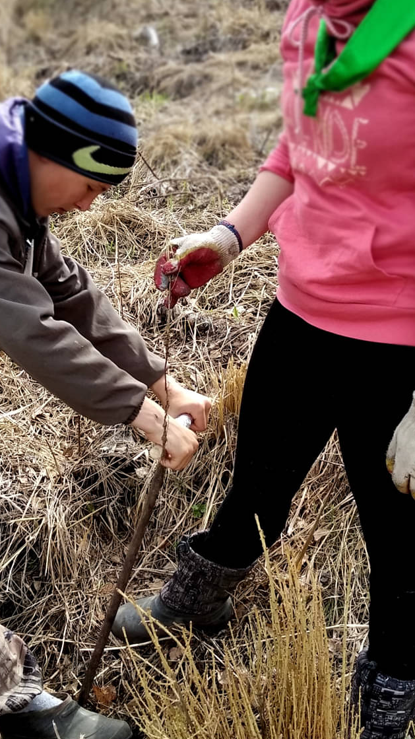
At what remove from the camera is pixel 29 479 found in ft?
8.47

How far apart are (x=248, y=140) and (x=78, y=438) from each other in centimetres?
236

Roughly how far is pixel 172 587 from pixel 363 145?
1214mm

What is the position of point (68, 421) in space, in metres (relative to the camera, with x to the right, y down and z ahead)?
(-0.44, 0.16, 2.80)

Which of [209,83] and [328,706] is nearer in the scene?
[328,706]

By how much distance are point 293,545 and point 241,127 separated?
2811 millimetres

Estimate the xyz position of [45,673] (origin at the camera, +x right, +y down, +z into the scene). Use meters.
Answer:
(-0.42, 0.79, 2.30)

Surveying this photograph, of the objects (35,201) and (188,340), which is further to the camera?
(188,340)

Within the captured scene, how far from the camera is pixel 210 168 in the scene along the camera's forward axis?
13.5 feet

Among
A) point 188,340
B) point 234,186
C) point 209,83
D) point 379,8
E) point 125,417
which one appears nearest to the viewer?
point 379,8

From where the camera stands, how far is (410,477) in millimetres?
1443

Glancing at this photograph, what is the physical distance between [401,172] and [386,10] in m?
0.23

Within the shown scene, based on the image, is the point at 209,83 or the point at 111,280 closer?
the point at 111,280

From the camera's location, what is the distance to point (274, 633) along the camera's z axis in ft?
4.93

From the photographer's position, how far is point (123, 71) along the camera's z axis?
22.0ft

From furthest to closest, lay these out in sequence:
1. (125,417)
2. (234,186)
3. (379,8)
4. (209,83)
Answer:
(209,83) > (234,186) > (125,417) > (379,8)

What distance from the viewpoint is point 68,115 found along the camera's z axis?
1.37 m

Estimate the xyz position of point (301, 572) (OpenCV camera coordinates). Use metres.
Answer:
(0.26, 0.56, 2.48)

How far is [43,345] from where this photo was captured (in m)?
1.44

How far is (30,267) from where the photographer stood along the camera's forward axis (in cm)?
159

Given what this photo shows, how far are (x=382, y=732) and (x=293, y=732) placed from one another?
1.39 ft

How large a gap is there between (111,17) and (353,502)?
718 centimetres

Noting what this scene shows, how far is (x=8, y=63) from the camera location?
8070mm
